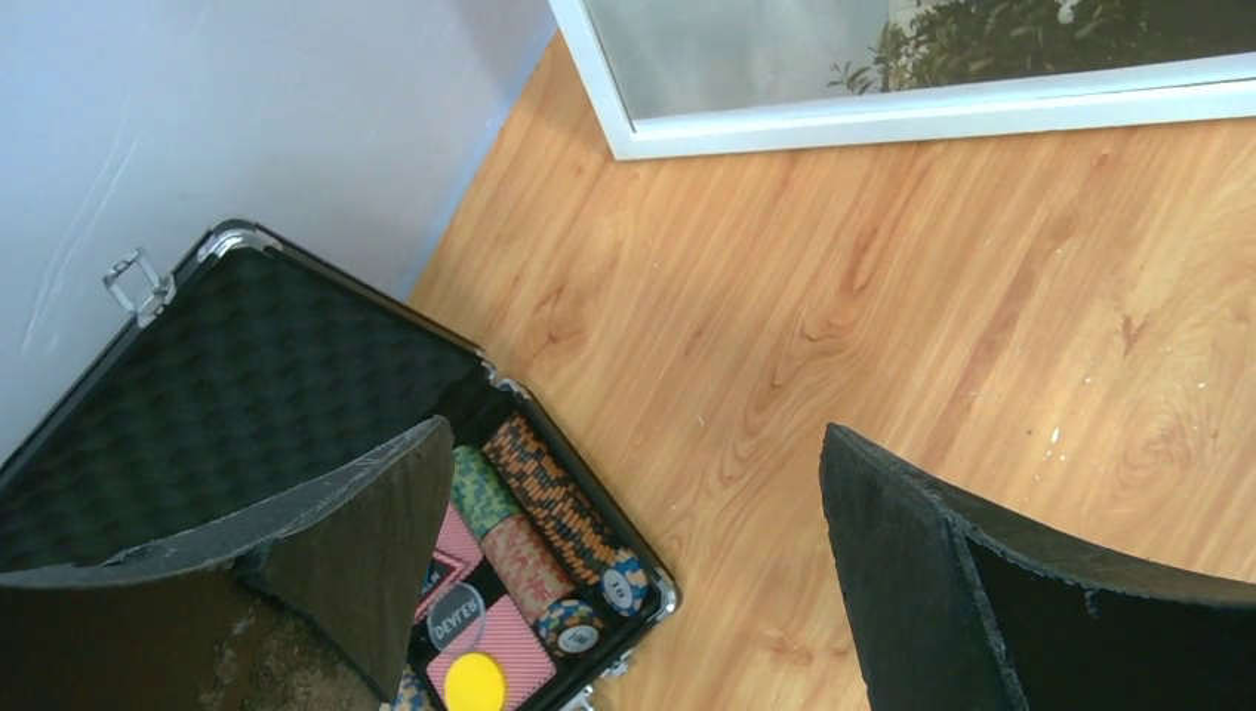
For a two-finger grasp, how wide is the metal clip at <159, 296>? 0.033 m
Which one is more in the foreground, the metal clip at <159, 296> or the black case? The metal clip
